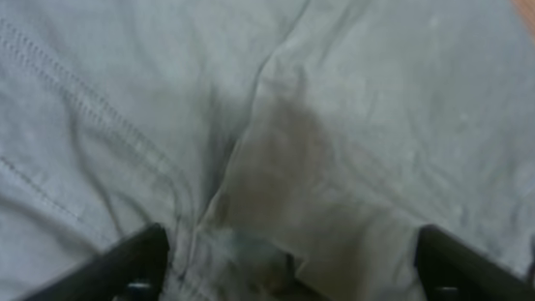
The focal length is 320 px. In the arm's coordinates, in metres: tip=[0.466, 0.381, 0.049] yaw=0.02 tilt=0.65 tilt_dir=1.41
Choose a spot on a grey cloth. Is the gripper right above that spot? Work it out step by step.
Grey cloth: at (344, 62)
Where the gripper would land: (275, 223)
Offset right in the picture: about 0.036 m
Offset up in the picture: about 0.082 m
Picture right, in the arm's axes = (cos(yaw), sin(yaw)) = (cos(0.02), sin(0.02)) = (1.000, 0.020)
Picture up, in the arm's axes = (-sin(yaw), cos(yaw)) = (-0.020, 1.000)
Move = offset right * picture right + offset up * picture up = 0.036 * (1.000, 0.020) + 0.082 * (-0.020, 1.000) = (0.034, 0.083) m
Goal = tip + move = (0.466, 0.381) + (0.034, 0.083) = (0.500, 0.464) m
Distance to move = sqrt(0.034^2 + 0.083^2) = 0.090 m
Lined up (within 0.02 m)? 0.090 >= 0.02, so no
